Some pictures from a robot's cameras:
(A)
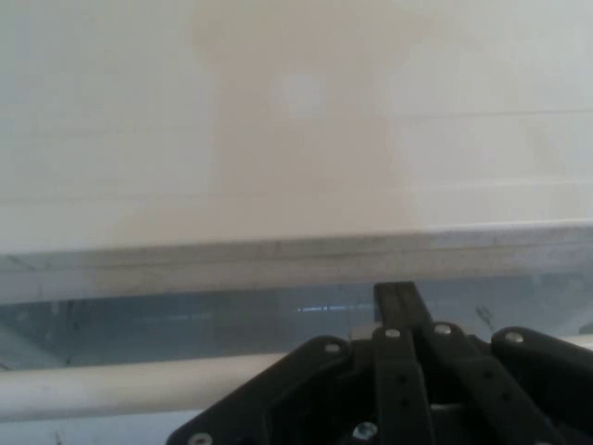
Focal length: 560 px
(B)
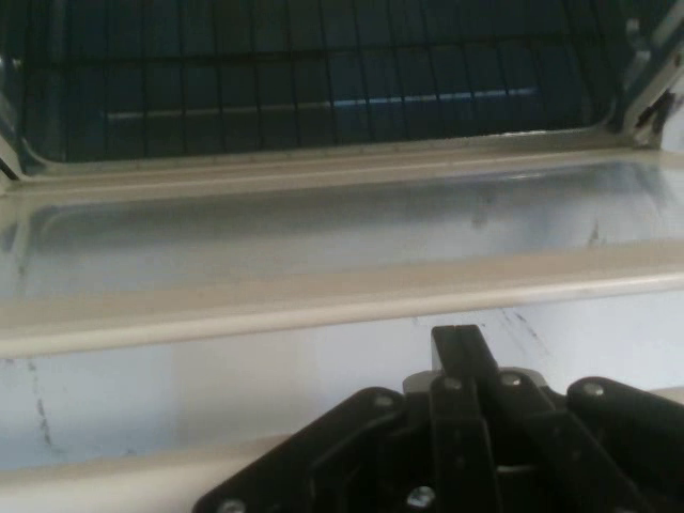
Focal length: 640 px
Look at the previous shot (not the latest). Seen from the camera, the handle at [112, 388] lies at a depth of 202 millimetres.
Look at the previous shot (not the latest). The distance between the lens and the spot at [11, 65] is 238 millimetres.
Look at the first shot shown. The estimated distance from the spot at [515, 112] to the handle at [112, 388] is 193 millimetres.
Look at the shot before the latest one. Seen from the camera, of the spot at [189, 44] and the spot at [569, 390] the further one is the spot at [189, 44].
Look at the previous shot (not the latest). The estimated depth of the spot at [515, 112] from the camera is 237 millimetres.
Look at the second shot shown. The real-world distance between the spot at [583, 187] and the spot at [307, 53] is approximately 211 millimetres.
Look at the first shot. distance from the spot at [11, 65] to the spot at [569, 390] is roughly 237 millimetres
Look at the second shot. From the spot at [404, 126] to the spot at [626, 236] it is 165 millimetres.
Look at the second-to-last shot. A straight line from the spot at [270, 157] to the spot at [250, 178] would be 12 millimetres long.
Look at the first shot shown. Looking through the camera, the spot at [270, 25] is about 253 millimetres away.
